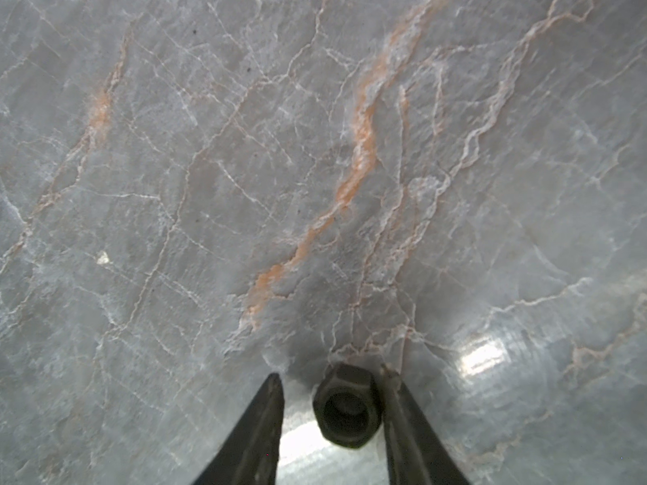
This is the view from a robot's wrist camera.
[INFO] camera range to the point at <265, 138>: 4.0 inches
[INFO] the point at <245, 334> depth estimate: 4.3 inches
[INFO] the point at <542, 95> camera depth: 3.2 inches
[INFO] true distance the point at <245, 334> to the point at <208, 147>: 2.7 inches
